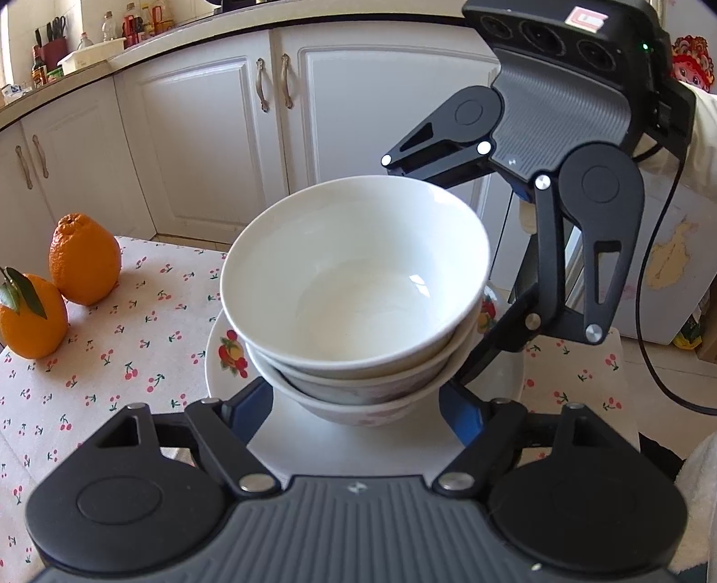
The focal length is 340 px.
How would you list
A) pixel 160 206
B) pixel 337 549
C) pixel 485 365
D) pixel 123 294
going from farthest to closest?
1. pixel 160 206
2. pixel 123 294
3. pixel 485 365
4. pixel 337 549

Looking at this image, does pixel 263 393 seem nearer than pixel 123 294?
Yes

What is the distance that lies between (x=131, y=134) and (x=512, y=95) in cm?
119.9

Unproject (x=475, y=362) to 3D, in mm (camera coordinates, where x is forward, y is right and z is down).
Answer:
(146, 53, 32)

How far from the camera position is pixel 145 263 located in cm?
31.2

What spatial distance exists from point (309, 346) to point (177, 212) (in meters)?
1.154

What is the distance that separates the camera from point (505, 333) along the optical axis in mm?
137

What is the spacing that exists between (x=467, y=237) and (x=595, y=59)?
0.318 ft

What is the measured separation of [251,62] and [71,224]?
0.639 meters

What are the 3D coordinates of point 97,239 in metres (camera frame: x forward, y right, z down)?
(0.248, -0.246, -0.051)

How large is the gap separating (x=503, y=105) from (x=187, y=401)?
10.27 inches

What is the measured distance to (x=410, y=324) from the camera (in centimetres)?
14.4

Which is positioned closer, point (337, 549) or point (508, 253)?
point (337, 549)

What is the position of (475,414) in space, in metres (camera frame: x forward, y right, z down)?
(0.101, 0.039, 0.040)

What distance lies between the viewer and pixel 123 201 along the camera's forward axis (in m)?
0.952

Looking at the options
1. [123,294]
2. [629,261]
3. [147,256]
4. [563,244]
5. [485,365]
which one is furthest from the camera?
[147,256]

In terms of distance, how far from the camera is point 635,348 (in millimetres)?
861

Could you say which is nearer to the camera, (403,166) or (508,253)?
(403,166)

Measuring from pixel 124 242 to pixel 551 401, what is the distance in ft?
1.527

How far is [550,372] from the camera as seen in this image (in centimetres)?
20.9

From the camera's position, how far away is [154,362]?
22.0 cm

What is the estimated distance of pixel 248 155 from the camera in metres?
0.834

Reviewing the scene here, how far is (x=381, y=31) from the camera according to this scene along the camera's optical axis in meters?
0.549
